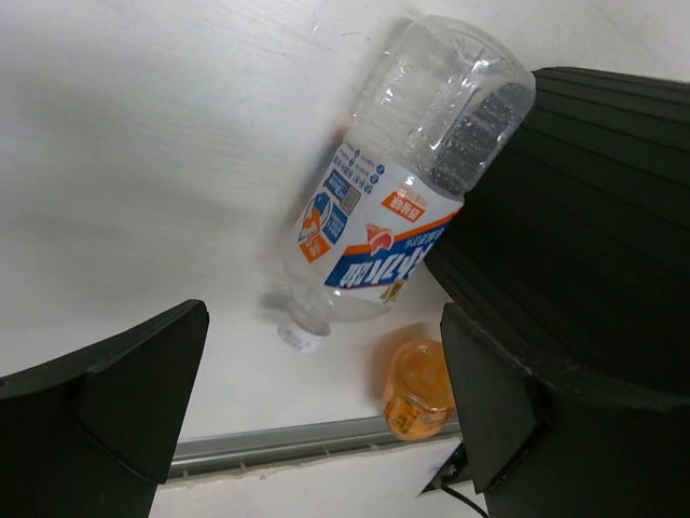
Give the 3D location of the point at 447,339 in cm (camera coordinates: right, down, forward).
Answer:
(3.7, 2.5, 14.1)

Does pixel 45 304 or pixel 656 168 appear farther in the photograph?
pixel 45 304

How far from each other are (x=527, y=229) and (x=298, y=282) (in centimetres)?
12.4

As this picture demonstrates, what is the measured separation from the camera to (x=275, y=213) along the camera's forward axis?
0.251 m

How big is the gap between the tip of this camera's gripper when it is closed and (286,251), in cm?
10.2

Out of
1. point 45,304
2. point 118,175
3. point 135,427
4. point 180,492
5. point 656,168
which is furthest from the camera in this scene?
point 180,492

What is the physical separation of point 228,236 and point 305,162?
0.062 meters

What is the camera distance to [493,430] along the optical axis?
100 millimetres

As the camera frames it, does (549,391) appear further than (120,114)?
No

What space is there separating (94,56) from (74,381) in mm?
153

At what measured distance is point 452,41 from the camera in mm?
198

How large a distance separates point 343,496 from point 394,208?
1.386 ft

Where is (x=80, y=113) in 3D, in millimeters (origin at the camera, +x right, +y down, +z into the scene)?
(-112, -65, 184)

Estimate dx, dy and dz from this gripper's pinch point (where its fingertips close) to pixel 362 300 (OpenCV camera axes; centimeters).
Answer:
(2.0, 0.4, 8.3)

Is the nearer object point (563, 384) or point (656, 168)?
point (563, 384)

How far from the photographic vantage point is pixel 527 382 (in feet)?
0.266

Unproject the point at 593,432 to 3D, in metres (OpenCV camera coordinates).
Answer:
(0.037, 0.024, 0.060)

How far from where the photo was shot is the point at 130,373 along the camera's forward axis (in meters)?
0.098

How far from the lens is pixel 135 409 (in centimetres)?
10.0

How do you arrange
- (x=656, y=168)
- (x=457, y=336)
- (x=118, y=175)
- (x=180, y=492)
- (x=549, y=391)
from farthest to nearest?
(x=180, y=492) > (x=118, y=175) > (x=656, y=168) > (x=457, y=336) > (x=549, y=391)

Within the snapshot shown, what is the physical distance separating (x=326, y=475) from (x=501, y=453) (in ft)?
1.324

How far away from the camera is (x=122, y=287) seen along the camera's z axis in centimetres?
23.8

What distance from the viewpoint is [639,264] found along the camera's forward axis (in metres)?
0.169

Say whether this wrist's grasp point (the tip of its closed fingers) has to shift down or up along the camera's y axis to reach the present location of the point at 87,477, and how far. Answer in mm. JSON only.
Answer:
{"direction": "down", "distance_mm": 25}

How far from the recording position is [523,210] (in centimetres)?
21.9

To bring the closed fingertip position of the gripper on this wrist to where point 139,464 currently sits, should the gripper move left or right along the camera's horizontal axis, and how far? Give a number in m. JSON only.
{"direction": "left", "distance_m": 0.043}

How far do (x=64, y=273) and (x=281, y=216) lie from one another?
12.0cm
